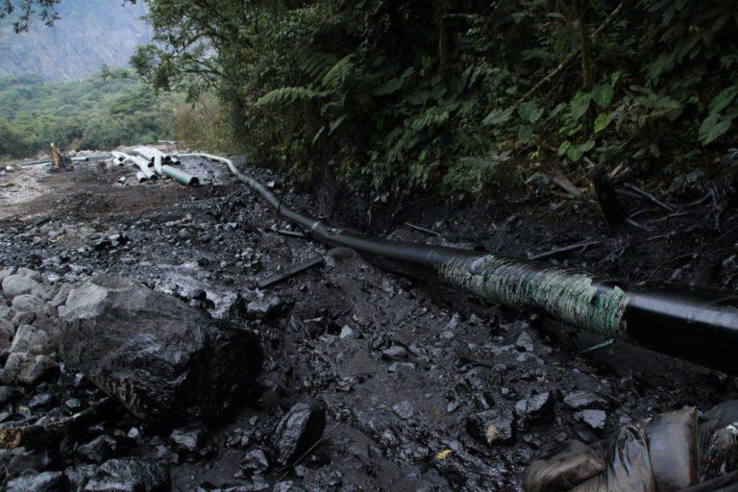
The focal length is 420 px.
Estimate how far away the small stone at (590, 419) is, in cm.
180.2
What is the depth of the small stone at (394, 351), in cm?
256.8
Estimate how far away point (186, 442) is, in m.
1.973
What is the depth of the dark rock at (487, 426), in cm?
183.1
